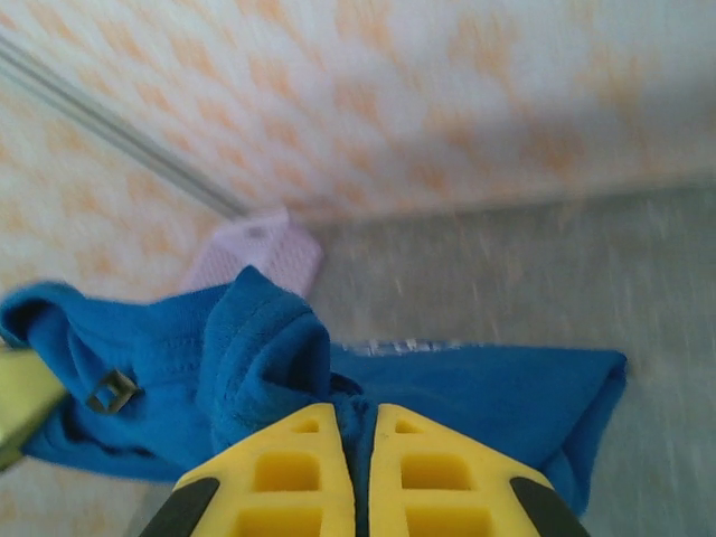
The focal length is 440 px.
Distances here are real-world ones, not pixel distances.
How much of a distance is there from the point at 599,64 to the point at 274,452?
0.34m

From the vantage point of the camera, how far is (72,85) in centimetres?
61.5

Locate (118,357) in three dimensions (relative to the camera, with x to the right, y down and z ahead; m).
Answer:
(-0.086, 0.032, 0.152)

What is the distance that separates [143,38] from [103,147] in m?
0.27

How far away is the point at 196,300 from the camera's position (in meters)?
0.14

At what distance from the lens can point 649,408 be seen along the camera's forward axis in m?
0.28

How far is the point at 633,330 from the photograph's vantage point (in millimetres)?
305

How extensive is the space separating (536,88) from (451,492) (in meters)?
0.35

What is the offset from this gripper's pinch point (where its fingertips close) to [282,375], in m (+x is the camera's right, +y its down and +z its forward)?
(-0.018, -0.011, 0.003)

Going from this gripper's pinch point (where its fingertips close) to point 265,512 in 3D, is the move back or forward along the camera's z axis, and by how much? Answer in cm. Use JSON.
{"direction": "back", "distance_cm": 3.6}

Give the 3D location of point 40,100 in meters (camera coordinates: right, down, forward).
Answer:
(-0.458, -0.234, 0.616)

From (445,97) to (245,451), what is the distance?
14.50 inches

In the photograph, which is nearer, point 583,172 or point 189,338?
point 189,338

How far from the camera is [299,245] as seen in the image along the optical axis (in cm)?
60.1

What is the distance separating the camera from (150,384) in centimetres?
14.0

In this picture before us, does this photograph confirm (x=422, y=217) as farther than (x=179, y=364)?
Yes

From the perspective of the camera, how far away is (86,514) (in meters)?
0.65

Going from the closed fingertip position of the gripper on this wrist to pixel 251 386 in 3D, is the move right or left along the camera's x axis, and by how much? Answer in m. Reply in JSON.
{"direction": "left", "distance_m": 0.024}

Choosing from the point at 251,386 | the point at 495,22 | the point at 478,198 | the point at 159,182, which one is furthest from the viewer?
the point at 159,182

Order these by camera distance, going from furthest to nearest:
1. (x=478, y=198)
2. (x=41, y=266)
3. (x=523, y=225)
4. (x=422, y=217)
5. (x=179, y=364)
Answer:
(x=41, y=266) > (x=422, y=217) > (x=478, y=198) > (x=523, y=225) > (x=179, y=364)

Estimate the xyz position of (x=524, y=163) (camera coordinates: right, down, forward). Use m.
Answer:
(0.155, -0.097, 0.417)

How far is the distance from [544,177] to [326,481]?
0.41 m

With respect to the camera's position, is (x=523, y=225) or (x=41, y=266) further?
(x=41, y=266)

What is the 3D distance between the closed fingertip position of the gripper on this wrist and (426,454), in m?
0.03

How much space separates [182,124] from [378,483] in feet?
2.12

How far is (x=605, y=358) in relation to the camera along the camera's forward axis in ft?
0.96

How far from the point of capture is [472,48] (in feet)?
1.07
